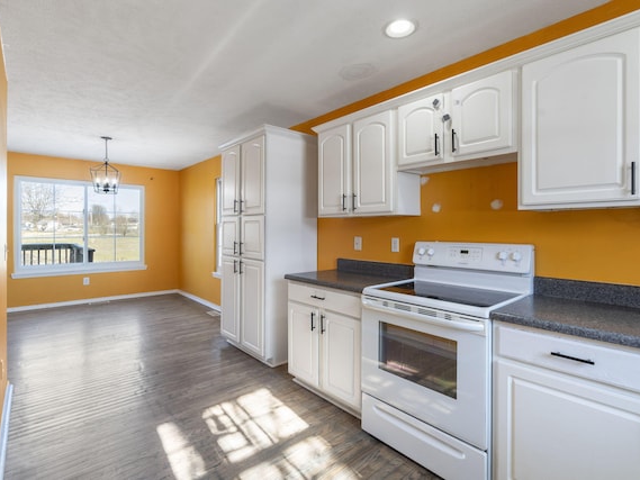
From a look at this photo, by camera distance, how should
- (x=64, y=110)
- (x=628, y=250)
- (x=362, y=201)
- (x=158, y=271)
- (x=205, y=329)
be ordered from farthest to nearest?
(x=158, y=271) → (x=205, y=329) → (x=64, y=110) → (x=362, y=201) → (x=628, y=250)

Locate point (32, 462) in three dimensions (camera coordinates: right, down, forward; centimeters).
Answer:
(-166, 128, 198)

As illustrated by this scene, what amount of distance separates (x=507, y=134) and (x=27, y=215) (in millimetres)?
6778

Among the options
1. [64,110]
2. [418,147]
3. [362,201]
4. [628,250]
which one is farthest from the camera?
[64,110]

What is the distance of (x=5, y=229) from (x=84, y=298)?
4.06 m

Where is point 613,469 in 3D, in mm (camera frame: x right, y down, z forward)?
(1136, 888, 1288)

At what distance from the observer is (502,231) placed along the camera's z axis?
7.11ft

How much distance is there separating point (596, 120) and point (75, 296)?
7.16 meters

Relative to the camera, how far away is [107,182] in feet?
15.9

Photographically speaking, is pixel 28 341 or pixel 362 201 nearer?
pixel 362 201

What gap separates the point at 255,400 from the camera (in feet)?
8.79

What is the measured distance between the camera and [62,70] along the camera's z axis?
8.55ft

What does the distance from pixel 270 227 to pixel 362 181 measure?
1.07 metres

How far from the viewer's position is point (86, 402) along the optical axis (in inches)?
105

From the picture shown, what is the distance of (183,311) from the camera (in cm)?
544

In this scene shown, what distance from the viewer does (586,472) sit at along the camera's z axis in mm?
1352

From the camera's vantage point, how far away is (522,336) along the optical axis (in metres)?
1.52

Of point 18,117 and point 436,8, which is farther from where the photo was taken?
point 18,117

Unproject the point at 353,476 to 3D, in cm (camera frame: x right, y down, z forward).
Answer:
(19, 130, 186)

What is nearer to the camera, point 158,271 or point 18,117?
point 18,117

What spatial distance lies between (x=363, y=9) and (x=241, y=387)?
114 inches

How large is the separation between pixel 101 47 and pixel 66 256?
16.0ft

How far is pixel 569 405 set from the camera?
4.56 ft
